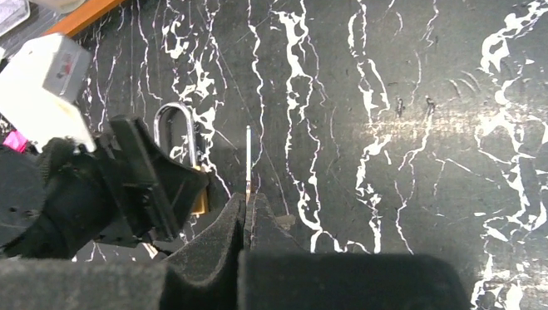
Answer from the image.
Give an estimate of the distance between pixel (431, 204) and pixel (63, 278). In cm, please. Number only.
27.3
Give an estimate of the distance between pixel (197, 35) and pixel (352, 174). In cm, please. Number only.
20.9
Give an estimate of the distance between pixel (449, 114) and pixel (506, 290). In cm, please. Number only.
12.7
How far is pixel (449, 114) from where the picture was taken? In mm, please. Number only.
266
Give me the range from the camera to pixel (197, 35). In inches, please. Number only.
14.4
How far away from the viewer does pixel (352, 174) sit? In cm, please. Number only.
29.3
